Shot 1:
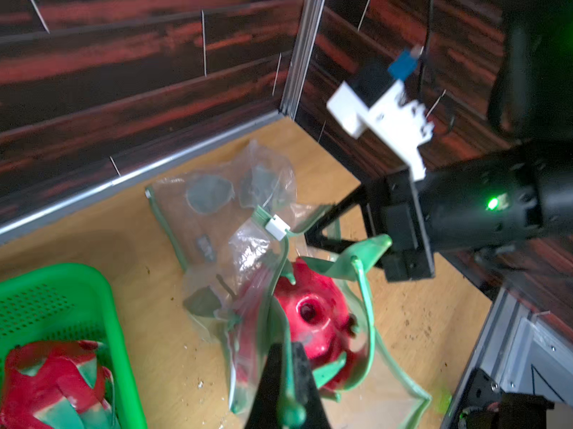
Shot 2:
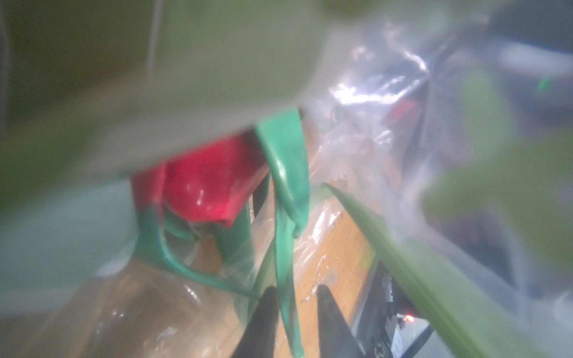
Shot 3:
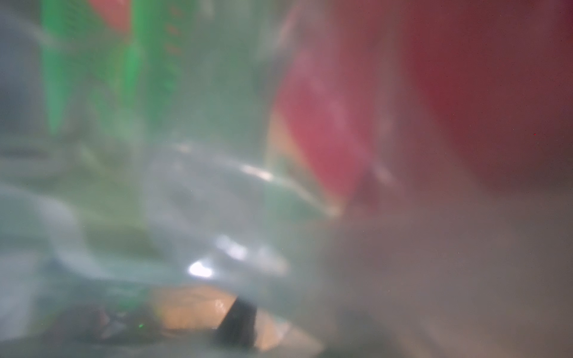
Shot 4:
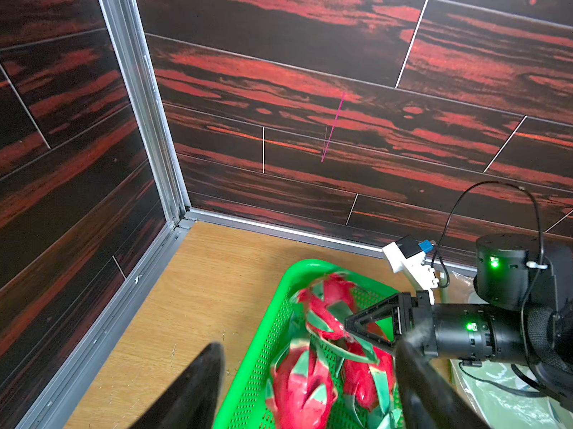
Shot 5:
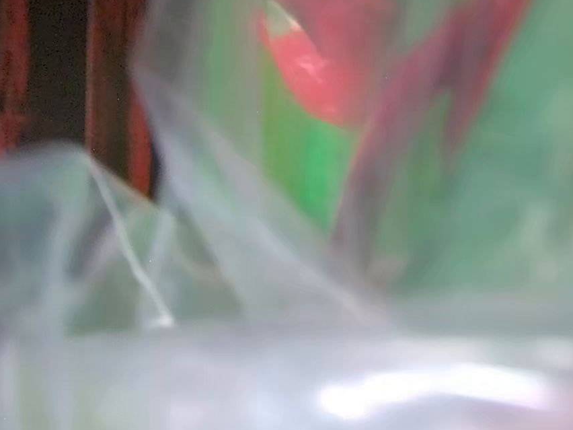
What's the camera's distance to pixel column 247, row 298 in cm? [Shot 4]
51.5 cm
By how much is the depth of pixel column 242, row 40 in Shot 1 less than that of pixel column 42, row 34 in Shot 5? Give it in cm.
13.6 cm
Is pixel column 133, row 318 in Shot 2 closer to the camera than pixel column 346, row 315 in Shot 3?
no
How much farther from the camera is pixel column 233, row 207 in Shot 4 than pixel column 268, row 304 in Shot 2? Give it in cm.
57.4 cm
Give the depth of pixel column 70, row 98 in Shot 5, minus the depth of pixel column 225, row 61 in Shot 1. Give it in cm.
14.7 cm
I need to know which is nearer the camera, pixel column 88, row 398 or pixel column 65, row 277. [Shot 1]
pixel column 88, row 398
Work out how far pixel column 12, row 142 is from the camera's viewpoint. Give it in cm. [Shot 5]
64.1 cm
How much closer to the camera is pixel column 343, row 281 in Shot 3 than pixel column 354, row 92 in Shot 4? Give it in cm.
30.8 cm
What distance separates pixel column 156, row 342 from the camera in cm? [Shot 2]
10.7 cm
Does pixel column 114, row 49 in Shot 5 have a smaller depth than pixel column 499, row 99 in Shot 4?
no
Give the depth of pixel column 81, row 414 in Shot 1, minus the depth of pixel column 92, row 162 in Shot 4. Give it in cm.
-17.5 cm
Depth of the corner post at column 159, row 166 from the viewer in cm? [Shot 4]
57.4 cm
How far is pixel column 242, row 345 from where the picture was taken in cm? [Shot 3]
7.5 cm
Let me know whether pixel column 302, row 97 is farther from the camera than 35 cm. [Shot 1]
yes
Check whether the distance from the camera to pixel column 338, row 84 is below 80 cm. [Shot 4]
yes
